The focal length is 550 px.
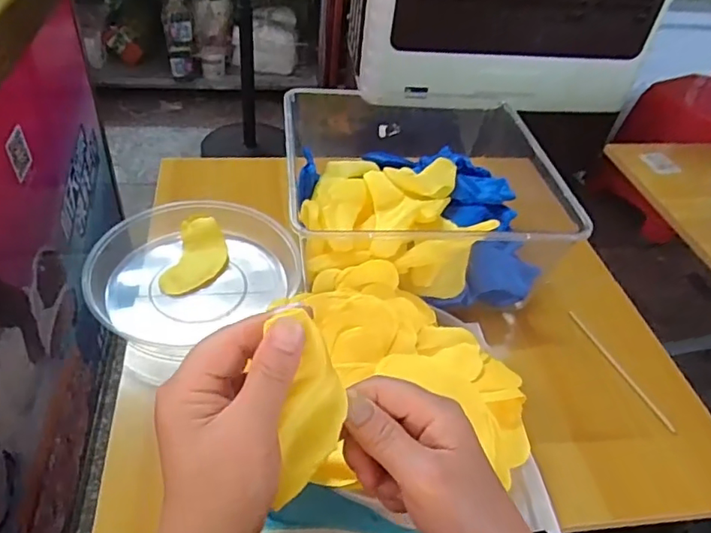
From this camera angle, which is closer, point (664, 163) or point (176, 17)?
point (664, 163)

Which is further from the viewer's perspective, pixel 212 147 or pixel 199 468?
pixel 212 147

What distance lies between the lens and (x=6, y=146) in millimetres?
649

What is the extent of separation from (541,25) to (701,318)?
846 millimetres

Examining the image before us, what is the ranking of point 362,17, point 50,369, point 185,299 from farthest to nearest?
point 362,17, point 50,369, point 185,299

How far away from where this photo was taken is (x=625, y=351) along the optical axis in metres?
0.607

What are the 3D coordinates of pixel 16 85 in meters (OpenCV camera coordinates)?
(-0.420, -0.225, 0.660)

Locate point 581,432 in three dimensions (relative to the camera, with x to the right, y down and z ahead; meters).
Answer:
(0.220, 0.163, 0.541)

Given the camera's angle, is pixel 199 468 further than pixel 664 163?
No

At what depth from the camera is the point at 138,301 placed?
1.968 feet

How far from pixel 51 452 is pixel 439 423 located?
67.9 cm

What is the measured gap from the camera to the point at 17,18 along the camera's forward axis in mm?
644

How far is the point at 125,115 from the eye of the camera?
69.21 inches

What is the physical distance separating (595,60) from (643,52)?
10.1cm

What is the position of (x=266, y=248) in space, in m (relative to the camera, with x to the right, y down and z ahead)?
(-0.112, -0.023, 0.676)

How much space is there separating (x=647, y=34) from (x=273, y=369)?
130.1 centimetres

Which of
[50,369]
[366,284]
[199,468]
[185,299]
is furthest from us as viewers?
[50,369]

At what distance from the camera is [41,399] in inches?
28.62

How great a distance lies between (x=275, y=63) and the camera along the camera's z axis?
177.8 cm

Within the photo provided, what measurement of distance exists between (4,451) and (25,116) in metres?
0.417

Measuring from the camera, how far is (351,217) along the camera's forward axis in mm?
567

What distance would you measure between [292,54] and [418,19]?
67.4 centimetres

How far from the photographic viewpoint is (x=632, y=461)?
20.78 inches
